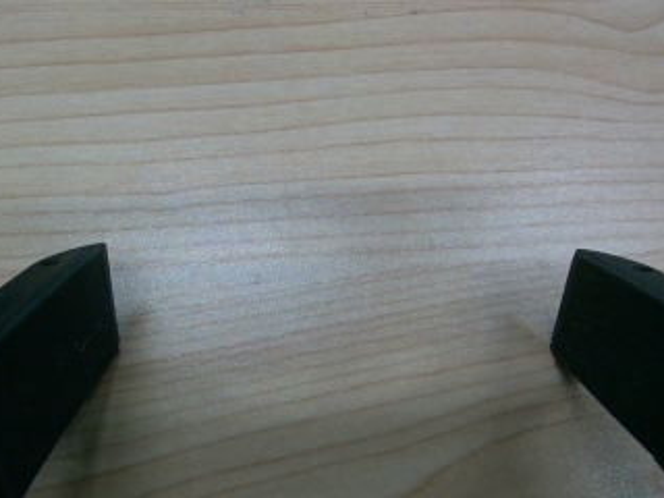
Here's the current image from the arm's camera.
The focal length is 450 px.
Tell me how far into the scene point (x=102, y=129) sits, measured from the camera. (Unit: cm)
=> 11.8
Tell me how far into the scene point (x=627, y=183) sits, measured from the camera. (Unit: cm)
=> 12.2
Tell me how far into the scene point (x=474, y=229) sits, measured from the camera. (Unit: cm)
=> 11.4
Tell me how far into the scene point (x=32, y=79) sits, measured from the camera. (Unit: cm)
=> 12.4
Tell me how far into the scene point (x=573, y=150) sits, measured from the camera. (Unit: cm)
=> 12.5
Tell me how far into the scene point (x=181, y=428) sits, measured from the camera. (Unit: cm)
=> 9.0
